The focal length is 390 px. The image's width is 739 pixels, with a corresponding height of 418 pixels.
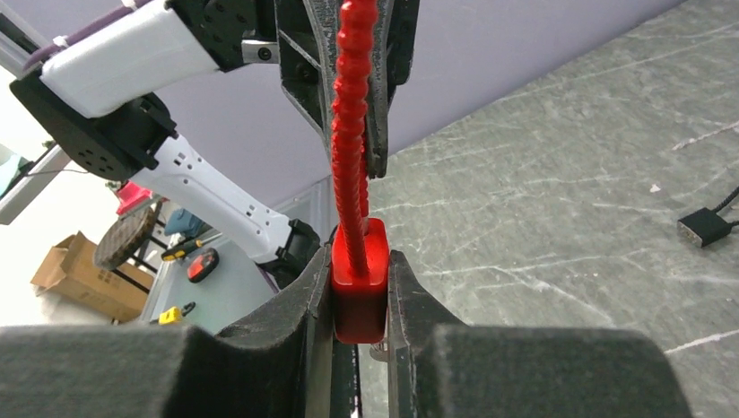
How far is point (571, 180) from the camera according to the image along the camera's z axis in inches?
21.08

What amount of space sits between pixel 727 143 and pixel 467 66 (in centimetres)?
40.1

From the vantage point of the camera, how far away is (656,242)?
1.401 feet

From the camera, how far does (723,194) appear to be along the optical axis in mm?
420

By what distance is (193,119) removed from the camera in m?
0.748

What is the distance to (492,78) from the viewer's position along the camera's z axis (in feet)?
2.382

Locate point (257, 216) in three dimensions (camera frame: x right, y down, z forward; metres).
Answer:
(-0.147, 0.010, 0.516)

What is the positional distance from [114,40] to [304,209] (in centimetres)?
55.8

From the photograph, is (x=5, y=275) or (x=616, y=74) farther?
(x=5, y=275)

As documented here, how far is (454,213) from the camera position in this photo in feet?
2.012

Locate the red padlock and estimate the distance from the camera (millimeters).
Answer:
[360,287], 102 millimeters

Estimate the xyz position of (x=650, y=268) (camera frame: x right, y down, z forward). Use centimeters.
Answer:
(30.7, 6.5, 41.4)

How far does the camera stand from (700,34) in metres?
0.571

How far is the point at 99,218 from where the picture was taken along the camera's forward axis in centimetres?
285.3

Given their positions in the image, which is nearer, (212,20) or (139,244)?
(212,20)

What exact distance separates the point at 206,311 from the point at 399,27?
77.5cm

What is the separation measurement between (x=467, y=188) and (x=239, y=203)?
0.351 metres

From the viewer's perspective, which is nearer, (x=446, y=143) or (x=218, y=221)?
(x=218, y=221)
